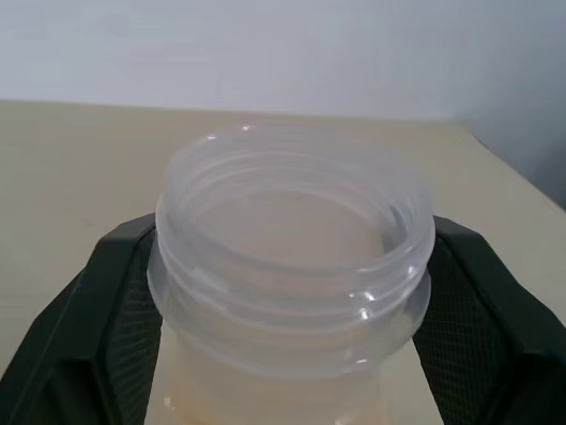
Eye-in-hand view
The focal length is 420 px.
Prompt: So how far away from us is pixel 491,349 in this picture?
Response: I'd estimate 64 mm.

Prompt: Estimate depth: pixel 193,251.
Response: Its depth is about 72 mm.

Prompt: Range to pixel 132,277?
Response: That's 66 mm.

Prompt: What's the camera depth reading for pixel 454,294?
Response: Looks like 72 mm.

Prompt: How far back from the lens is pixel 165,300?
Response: I'd estimate 72 mm.

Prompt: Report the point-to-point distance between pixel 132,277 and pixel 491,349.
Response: About 56 mm, straight-line.

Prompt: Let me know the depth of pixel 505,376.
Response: About 63 mm from the camera.

